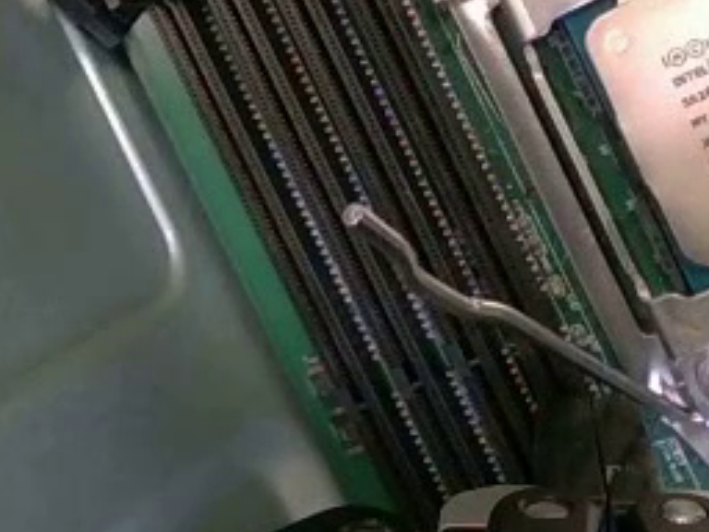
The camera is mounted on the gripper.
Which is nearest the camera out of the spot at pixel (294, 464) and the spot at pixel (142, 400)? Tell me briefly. The spot at pixel (142, 400), I think.
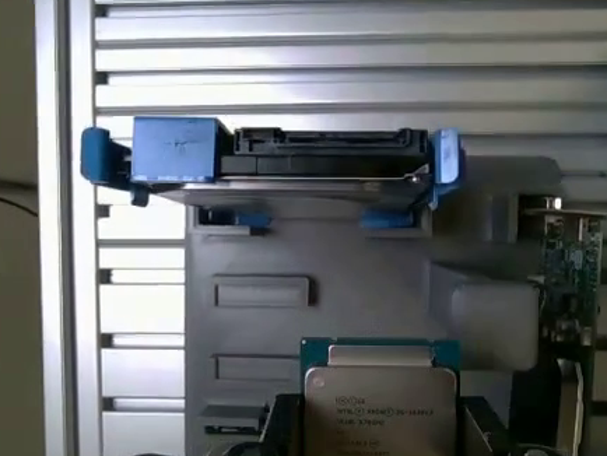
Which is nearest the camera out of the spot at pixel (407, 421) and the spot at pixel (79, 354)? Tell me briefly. The spot at pixel (407, 421), I think.
